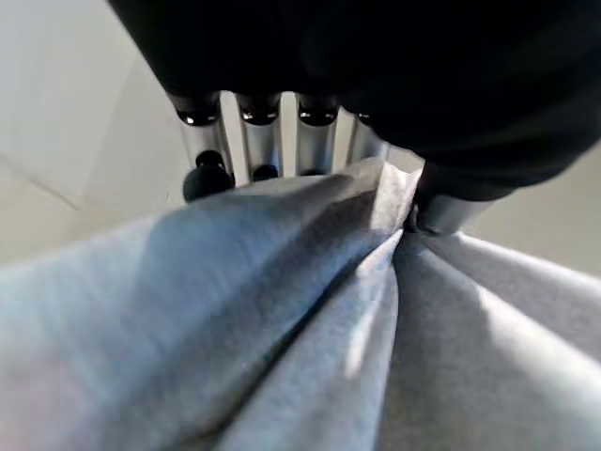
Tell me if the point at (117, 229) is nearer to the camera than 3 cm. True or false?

false

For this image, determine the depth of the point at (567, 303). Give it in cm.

7.4

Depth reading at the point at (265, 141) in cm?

12.3

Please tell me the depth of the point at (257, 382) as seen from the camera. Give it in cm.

6.4

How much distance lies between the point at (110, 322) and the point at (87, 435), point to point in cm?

2.0

